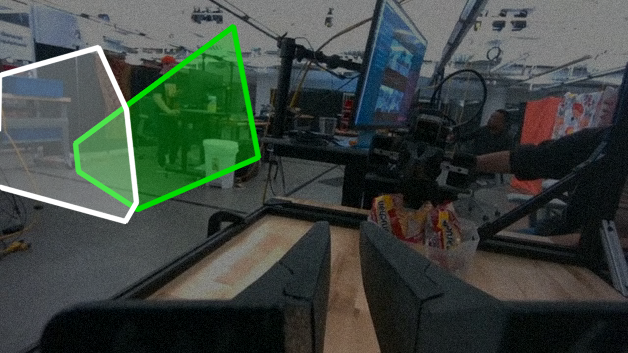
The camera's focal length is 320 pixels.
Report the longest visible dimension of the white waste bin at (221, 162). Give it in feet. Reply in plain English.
Around 2.0 feet, longest side.
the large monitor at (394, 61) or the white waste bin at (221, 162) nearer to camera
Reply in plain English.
Going with the large monitor.
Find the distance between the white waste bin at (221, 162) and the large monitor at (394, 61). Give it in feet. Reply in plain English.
Somewhere around 10.8 feet.
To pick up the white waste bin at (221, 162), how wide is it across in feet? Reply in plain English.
About 1.3 feet, judging by the image.
